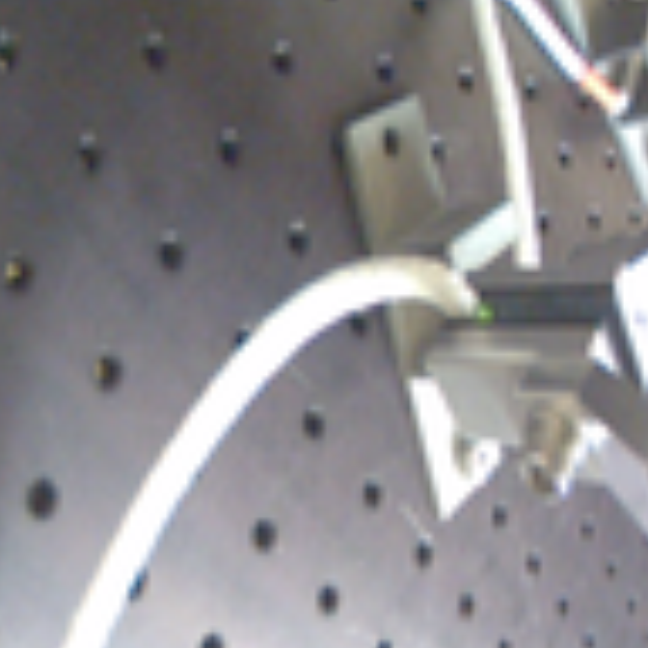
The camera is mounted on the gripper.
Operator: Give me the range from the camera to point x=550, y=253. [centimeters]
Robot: 24.1 centimeters.
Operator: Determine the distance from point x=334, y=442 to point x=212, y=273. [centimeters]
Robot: 4.7 centimeters.
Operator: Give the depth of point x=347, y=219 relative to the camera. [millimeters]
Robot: 185 millimeters.
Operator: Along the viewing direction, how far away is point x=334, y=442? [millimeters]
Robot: 181 millimeters.
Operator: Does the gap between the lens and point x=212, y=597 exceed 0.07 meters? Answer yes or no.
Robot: Yes.
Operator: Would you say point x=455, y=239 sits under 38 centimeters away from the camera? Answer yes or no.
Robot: Yes.
